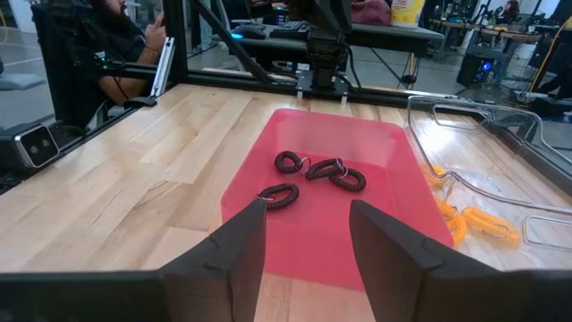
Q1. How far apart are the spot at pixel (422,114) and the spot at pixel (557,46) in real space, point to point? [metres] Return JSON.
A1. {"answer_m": 4.118}

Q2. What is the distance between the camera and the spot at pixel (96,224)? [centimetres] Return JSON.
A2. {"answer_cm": 30.2}

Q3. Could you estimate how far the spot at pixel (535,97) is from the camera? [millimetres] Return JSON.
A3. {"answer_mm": 3412}

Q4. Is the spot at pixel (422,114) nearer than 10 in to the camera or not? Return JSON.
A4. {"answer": false}

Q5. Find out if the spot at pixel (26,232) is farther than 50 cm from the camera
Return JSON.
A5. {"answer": false}

